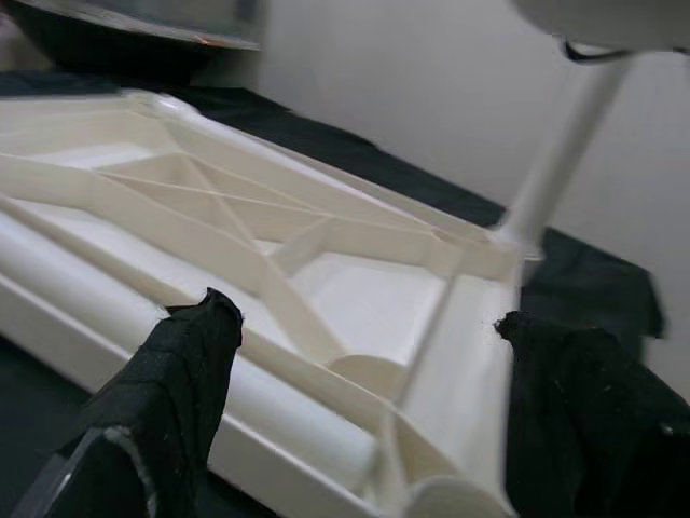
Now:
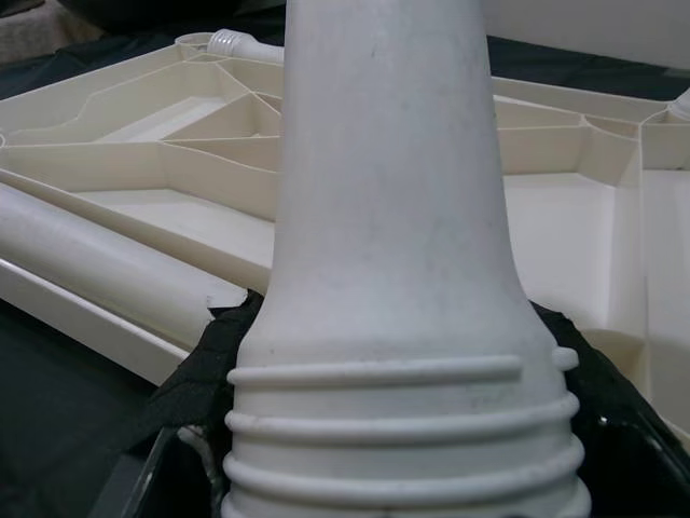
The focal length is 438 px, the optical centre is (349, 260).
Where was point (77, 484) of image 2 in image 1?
out of view
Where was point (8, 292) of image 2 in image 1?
out of view
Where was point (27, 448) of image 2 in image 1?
out of view
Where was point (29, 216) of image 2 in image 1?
out of view
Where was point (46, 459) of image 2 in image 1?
out of view
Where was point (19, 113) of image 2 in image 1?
out of view
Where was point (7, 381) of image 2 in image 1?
out of view
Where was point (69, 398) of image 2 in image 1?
out of view
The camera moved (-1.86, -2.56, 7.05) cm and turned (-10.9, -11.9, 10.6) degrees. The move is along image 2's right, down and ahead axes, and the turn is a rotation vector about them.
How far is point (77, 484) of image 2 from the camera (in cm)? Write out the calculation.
Same point in image 1: out of view, so can't triangulate
Estimated depth ≈ 15.1 cm
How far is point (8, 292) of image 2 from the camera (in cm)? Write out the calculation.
Same point in image 1: out of view, so can't triangulate
Estimated depth ≈ 19.4 cm
